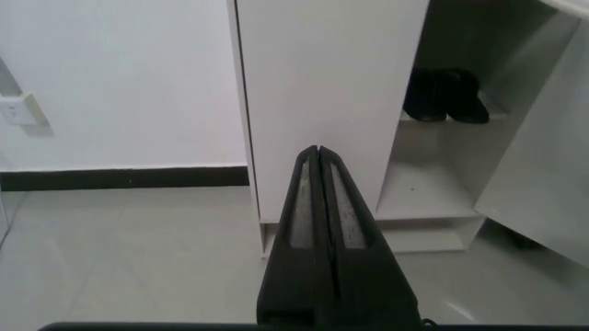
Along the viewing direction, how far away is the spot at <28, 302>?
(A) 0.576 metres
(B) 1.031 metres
A

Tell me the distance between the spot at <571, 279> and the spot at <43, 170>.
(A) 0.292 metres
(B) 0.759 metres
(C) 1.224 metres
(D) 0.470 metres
C

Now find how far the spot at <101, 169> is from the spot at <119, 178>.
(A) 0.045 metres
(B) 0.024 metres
A

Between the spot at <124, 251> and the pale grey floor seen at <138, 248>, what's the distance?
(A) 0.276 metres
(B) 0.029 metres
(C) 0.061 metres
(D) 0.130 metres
B

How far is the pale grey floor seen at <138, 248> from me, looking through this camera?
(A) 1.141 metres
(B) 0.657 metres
B

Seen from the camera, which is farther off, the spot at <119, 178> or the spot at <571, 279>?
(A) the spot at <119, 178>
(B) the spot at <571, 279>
A

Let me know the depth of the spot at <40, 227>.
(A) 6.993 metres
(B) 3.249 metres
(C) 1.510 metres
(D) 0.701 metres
D

